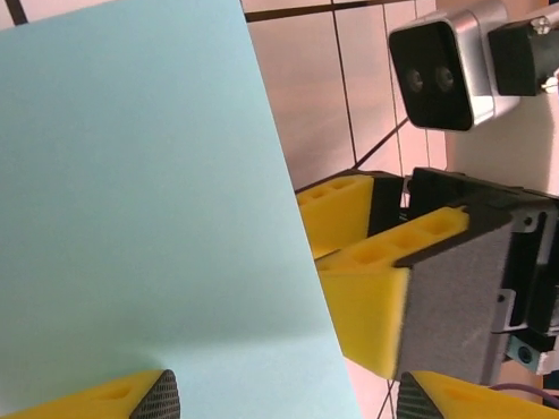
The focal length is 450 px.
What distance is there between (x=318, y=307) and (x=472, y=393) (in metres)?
0.034

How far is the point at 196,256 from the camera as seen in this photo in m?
0.087

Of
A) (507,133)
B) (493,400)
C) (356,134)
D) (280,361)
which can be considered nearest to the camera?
(493,400)

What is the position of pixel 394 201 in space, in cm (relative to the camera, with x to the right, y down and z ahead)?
(5.1, -0.4, 20.0)

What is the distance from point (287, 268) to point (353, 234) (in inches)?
4.25

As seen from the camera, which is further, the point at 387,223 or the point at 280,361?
the point at 387,223

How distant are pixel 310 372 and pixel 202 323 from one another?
0.028 meters

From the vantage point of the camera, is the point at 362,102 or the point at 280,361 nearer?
the point at 280,361

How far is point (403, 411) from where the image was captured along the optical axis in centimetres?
8.8

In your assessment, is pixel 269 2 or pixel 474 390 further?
pixel 269 2

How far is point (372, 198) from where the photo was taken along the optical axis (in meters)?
0.195

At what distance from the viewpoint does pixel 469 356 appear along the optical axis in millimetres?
136

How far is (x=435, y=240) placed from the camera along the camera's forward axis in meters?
0.130

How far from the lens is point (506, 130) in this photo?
6.63 inches

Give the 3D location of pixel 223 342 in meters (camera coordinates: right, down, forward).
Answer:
(-0.012, 0.028, 0.094)

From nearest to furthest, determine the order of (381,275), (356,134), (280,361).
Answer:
(280,361) → (381,275) → (356,134)

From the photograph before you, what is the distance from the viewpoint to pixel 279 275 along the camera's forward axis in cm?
9.1

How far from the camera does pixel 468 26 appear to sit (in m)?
0.149

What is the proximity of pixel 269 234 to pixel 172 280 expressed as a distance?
0.021 meters

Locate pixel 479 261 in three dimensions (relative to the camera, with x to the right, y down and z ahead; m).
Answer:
(0.057, 0.015, 0.127)

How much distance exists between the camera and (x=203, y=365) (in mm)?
94

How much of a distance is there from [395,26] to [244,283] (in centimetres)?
34.8

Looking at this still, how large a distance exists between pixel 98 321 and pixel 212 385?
0.028m
